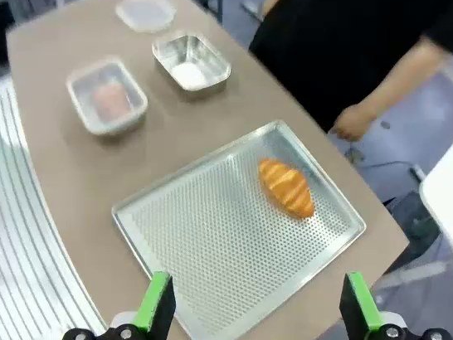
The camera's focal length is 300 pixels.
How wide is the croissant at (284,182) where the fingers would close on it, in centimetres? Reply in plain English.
The croissant at (284,182) has a width of 7.3 cm.
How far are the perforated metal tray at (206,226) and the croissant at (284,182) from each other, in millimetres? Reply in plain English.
A straight line from the perforated metal tray at (206,226) to the croissant at (284,182) would be 164 mm long.
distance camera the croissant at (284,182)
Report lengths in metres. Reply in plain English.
The distance between the lens and the croissant at (284,182) is 0.556 m.
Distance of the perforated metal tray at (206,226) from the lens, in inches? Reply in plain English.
The z-distance from the camera to the perforated metal tray at (206,226) is 21.1 in.
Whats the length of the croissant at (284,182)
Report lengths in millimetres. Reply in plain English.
Tip to tip, the croissant at (284,182) measures about 142 mm.
